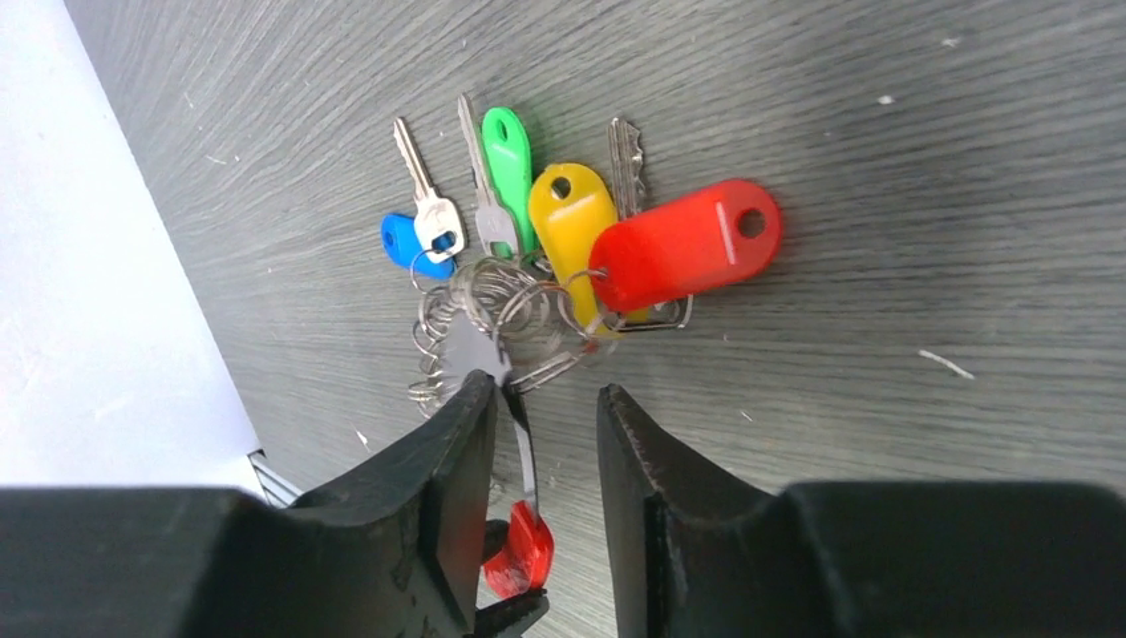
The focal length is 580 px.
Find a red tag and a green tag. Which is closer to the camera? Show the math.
Red tag: at (697, 245), depth ≈ 12.4 cm
Green tag: at (502, 129), depth ≈ 16.1 cm
Comparison: 12.4 < 16.1
Answer: red tag
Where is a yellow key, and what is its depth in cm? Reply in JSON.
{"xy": [572, 212], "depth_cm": 14.9}
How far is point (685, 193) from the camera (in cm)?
13.6
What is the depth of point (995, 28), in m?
0.087
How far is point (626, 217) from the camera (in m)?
0.147
